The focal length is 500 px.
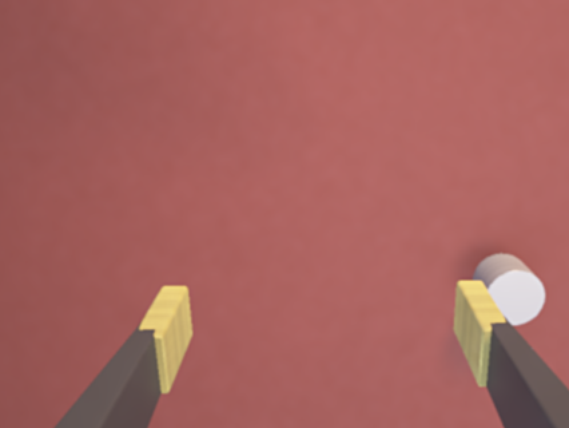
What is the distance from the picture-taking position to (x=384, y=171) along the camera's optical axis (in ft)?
0.95

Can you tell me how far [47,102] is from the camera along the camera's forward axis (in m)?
0.29

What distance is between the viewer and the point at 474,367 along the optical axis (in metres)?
0.14

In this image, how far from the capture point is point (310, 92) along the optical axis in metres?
0.28

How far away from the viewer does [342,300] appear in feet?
1.04

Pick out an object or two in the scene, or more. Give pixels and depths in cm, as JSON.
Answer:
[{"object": "cylinder", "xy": [512, 286], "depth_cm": 27.9}]

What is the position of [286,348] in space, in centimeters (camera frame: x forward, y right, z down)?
(33.0, 0.3, 8.5)

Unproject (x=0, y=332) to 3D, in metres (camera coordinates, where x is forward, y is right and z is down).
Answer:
(0.340, -0.176, 0.073)

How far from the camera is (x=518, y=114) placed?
0.902ft

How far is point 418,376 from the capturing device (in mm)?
330

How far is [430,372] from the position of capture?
0.33 metres
